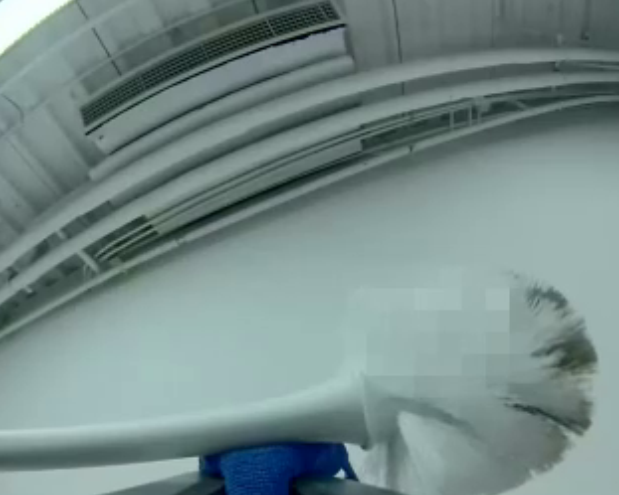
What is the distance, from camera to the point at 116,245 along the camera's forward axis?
5.235 ft

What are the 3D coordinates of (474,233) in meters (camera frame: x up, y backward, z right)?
(0.085, -1.311, 0.735)

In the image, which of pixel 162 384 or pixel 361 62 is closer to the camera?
pixel 162 384

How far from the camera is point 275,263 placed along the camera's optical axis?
1.41 meters

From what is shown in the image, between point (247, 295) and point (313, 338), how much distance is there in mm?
387

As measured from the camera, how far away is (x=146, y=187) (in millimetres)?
1470

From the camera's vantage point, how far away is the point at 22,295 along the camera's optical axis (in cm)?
174.4

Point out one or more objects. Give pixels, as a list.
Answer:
- shaft [132,444]

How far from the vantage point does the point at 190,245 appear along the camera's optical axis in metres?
1.67

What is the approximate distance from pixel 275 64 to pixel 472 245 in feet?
3.93

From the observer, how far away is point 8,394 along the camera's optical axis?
114.4 cm

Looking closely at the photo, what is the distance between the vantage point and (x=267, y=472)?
0.08 meters

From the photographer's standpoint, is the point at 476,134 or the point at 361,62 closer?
the point at 361,62

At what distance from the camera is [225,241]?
5.305ft

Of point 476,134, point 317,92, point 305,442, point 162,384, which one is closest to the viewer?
point 305,442

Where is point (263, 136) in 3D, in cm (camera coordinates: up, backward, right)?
(57.2, -153.6, -22.0)

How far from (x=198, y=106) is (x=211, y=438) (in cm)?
158.4

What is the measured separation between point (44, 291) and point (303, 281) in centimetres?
204.0
